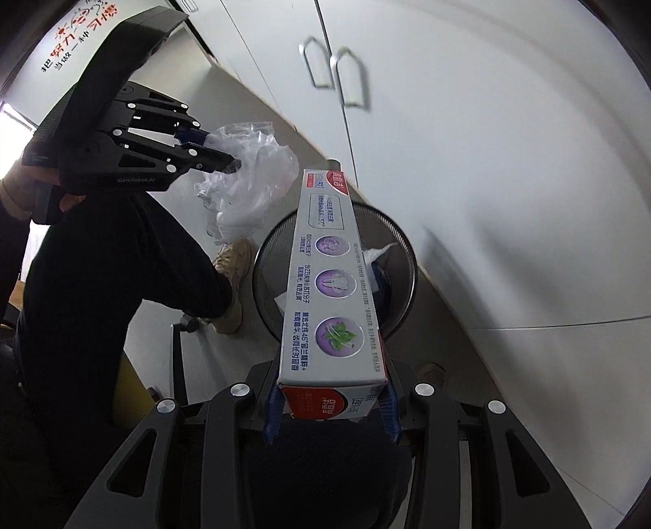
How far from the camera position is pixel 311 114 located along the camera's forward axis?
0.503 m

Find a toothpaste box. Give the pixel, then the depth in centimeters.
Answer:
(329, 280), 11.2 centimeters

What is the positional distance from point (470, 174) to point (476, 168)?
1.6 cm

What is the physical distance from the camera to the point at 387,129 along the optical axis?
293mm

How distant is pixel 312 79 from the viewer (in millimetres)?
336

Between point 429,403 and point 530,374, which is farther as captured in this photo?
point 530,374

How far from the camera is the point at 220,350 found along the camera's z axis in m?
0.687

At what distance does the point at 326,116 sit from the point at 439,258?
0.369 metres

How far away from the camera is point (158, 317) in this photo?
0.732 m

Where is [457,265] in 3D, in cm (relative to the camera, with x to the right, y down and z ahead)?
(22.7, -2.7, 40.2)

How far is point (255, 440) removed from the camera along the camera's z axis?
0.212 feet

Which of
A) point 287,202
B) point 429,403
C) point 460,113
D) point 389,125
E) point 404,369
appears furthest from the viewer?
point 287,202

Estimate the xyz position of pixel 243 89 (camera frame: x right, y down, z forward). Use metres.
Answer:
(-0.398, -0.887, 0.858)

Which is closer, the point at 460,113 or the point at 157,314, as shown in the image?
the point at 460,113

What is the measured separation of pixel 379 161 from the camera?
40.4 cm

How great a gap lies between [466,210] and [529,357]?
27.7 cm

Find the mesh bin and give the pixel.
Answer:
[403, 252]

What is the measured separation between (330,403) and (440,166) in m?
0.279

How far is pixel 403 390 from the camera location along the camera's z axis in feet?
0.263
